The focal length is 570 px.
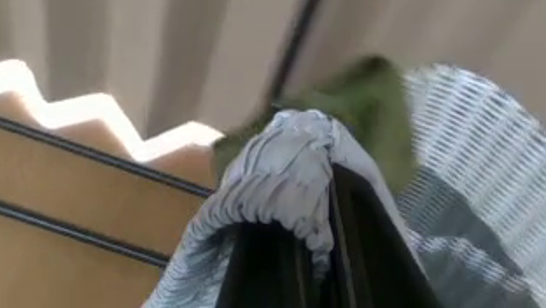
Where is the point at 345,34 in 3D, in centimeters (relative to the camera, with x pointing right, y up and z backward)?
(10.2, 16.6, -82.1)

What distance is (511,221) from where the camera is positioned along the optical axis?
65.8 centimetres

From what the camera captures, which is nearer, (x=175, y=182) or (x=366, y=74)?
(x=366, y=74)

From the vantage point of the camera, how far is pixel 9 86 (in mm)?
927

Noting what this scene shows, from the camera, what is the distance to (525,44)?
2.573 ft

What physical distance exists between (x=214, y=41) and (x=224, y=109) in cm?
14.2

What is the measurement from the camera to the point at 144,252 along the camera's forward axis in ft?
2.656

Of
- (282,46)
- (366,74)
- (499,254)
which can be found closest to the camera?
(366,74)

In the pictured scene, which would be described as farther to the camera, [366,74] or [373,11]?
[373,11]

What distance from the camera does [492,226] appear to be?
68.5 centimetres

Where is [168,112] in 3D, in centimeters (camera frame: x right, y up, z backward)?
(-17.5, 6.7, -97.0)

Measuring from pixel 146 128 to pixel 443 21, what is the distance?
489 mm

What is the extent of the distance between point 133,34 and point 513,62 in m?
0.551

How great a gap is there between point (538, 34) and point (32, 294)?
0.750 meters

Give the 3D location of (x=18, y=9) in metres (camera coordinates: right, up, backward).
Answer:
(-0.378, 0.213, -0.863)

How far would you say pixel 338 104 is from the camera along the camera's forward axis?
1.610ft

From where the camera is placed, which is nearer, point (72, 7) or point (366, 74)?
point (366, 74)

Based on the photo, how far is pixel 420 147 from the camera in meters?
0.740

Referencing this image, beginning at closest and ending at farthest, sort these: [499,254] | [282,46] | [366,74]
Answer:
[366,74] → [499,254] → [282,46]

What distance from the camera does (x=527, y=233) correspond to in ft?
2.069

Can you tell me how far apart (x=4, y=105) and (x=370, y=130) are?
2.146 ft

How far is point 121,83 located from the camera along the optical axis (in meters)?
0.952

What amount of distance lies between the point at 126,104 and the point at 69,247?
28.1 centimetres
